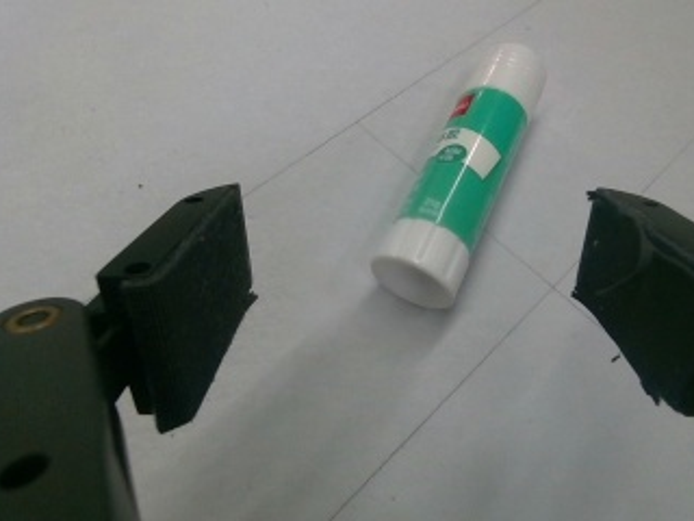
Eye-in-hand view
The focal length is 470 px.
width of the green glue stick? Tell me briefly. Answer: 0.023m, roughly.
What's the distance to the green glue stick from the camera position? Tell me briefly. Answer: Estimated at 0.123m.
